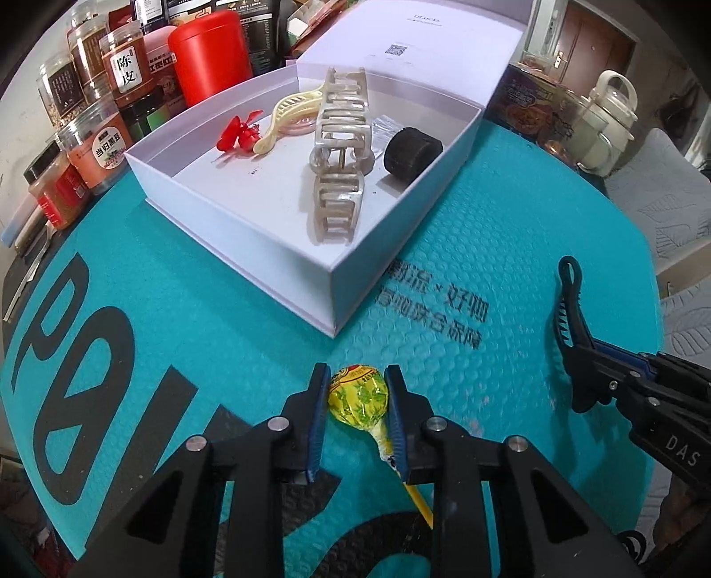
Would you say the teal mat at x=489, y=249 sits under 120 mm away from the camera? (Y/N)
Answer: N
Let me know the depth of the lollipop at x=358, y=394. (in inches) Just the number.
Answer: 4.0
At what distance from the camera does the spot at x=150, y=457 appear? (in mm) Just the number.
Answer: 100
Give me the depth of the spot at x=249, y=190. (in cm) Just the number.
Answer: 18.7
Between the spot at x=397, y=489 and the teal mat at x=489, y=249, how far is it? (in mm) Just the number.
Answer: 160
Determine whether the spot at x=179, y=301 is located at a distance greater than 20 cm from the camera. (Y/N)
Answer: N
